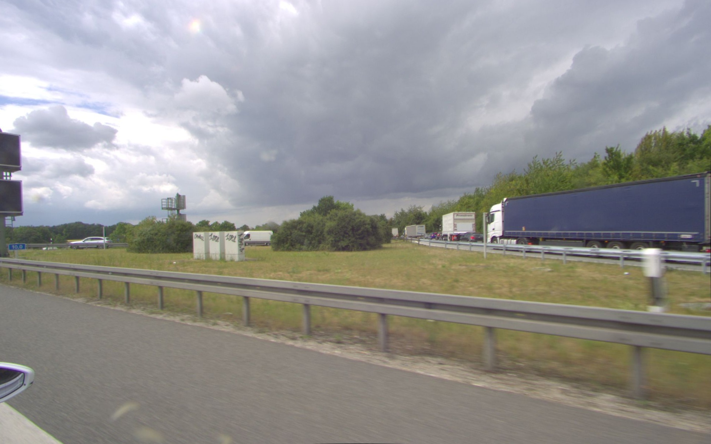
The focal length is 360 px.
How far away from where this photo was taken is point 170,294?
8.77 meters

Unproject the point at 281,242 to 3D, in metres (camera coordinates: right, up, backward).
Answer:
(-6.90, -1.23, -33.90)

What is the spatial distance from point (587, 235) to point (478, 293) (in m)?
15.6

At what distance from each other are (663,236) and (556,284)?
11062 mm

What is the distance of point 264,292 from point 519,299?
20.7 feet

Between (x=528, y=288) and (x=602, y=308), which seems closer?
(x=602, y=308)

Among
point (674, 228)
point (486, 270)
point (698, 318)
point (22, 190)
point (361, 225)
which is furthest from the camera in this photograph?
point (361, 225)

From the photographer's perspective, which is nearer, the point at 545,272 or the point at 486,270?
the point at 545,272

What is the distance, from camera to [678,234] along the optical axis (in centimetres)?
1687

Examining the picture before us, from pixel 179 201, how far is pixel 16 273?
32634mm

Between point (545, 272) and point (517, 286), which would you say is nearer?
point (517, 286)

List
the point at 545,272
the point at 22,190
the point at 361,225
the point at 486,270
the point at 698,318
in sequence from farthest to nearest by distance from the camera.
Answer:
the point at 361,225, the point at 22,190, the point at 486,270, the point at 545,272, the point at 698,318

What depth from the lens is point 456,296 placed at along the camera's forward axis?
9155 mm

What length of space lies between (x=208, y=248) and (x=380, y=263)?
13263 mm

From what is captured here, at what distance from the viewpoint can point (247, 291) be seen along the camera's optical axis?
603 centimetres

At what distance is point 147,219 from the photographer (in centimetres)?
3632

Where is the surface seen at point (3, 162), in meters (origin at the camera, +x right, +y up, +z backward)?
(-17.57, 3.20, -18.14)

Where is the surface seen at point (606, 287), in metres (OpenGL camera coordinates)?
(7.00, -1.59, -10.17)

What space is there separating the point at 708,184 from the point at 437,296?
15.2 metres

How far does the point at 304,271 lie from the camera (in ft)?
51.5

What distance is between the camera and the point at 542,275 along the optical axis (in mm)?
12599

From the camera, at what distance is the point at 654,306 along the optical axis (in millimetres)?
8250

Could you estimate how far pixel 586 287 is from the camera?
398 inches
